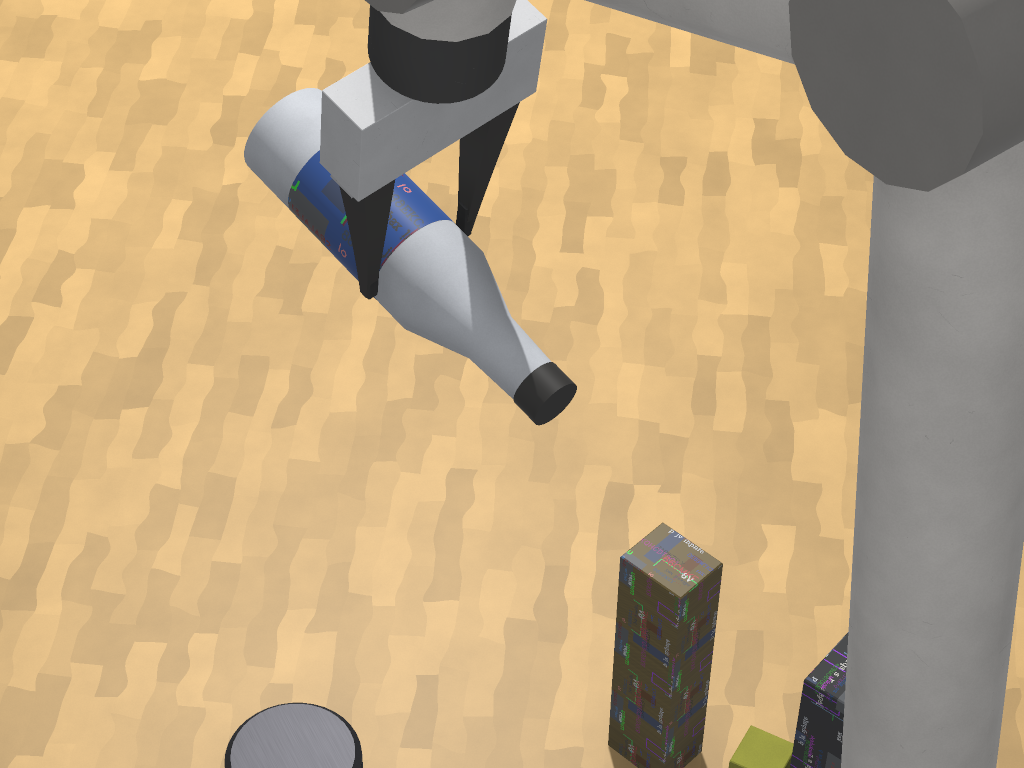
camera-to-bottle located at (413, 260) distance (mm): 1196
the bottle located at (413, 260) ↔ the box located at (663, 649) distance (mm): 295
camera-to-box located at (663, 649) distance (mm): 1326
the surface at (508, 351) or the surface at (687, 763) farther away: surface at (687, 763)
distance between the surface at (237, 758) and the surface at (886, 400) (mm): 640
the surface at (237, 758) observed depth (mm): 1383
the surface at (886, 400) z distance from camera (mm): 873
